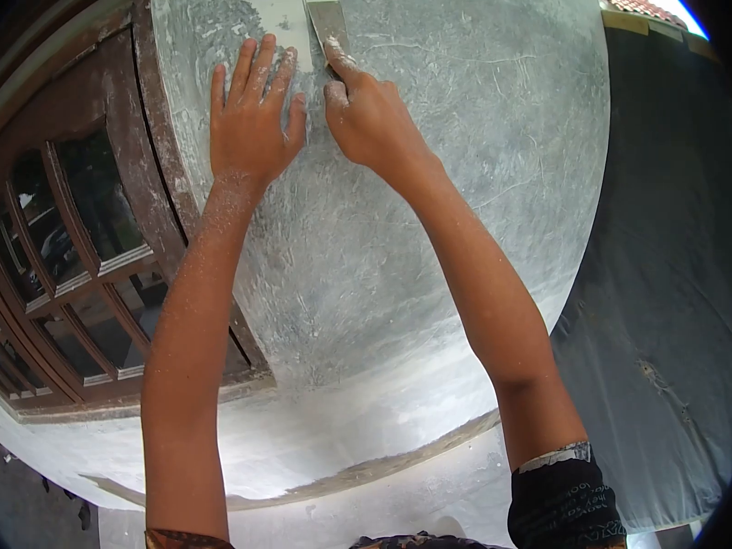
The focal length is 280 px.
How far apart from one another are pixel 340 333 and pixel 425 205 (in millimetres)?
319

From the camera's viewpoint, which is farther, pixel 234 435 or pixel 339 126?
pixel 234 435

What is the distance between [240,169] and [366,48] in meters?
0.20

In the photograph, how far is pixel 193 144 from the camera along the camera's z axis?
0.24 m

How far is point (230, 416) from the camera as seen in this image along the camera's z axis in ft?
1.62

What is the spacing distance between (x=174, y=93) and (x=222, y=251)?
0.19 meters

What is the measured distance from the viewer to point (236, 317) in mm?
420

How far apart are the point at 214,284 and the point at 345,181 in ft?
0.66

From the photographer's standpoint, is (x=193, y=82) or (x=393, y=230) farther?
(x=393, y=230)

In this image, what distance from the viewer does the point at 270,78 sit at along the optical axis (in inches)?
9.09

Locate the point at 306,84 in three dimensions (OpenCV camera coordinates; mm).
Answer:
(-62, -209, 252)

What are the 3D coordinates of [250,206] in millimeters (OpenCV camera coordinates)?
(-112, -67, 254)

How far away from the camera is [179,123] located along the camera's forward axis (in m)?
0.22

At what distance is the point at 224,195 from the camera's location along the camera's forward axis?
0.785 ft

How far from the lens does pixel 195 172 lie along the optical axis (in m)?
0.26

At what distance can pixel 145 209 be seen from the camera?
279 millimetres

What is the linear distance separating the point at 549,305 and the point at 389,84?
80.0 centimetres

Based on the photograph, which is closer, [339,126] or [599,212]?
[339,126]

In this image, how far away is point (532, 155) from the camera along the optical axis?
0.41m

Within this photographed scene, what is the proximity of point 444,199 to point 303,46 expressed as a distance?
228 mm

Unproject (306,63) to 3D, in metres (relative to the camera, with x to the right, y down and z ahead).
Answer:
(-0.060, -0.233, 0.239)

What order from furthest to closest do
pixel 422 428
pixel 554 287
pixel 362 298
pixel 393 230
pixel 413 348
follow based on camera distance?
pixel 422 428, pixel 554 287, pixel 413 348, pixel 362 298, pixel 393 230

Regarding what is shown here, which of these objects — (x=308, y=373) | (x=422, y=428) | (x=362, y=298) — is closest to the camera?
(x=362, y=298)
